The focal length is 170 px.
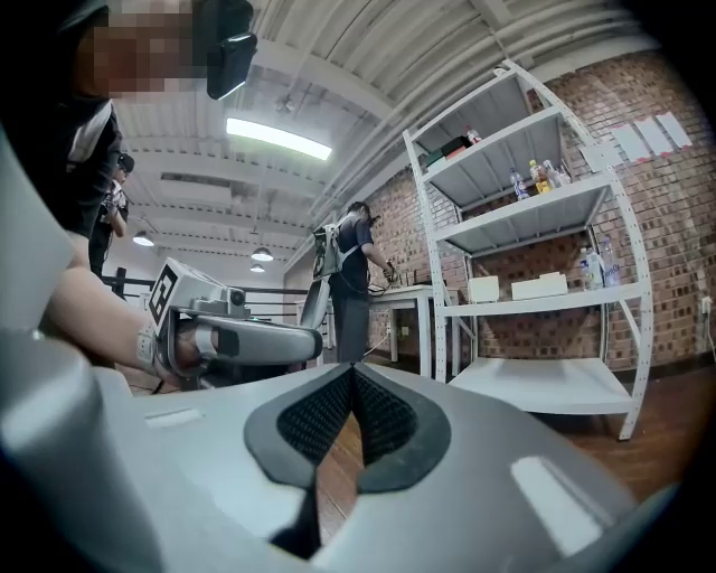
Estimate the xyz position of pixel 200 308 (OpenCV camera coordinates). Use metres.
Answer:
(-0.150, 0.022, 0.129)

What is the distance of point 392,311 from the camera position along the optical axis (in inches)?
74.00

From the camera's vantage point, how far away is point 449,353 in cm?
135.8

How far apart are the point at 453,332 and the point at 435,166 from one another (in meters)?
1.213

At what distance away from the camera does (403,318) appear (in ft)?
5.917

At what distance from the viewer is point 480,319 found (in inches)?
45.26

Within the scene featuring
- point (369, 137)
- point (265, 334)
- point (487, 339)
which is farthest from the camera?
point (369, 137)

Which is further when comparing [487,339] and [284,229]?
[284,229]

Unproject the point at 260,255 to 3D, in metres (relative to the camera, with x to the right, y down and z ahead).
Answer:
(-2.285, -0.703, 3.663)

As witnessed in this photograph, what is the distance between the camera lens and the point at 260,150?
6.301ft

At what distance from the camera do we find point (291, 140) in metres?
1.354

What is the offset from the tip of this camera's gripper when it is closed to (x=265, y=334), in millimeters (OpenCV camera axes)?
(-64, -15, 14)

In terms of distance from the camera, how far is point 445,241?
96.5cm

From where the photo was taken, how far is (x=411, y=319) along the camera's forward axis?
1.713m

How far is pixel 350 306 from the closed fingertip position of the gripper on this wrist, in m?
1.118

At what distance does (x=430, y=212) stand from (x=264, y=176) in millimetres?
2417

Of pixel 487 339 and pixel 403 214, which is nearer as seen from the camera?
pixel 487 339

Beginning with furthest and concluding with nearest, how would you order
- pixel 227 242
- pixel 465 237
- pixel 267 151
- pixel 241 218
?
pixel 227 242 → pixel 241 218 → pixel 267 151 → pixel 465 237

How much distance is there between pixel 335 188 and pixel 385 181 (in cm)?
103.8

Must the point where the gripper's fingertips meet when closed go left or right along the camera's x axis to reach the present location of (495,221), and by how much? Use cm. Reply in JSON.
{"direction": "right", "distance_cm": 62.9}

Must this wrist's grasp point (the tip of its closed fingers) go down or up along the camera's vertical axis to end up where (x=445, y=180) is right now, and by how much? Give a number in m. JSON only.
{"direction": "up", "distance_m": 0.757}

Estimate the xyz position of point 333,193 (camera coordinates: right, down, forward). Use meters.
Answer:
(-0.413, -1.626, 2.767)

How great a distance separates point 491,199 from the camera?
1.068 meters

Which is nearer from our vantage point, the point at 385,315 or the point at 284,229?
the point at 385,315

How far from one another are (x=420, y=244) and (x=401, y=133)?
1.344 m

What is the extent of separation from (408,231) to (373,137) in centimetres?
122.1

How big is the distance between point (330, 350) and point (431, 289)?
6.719 ft
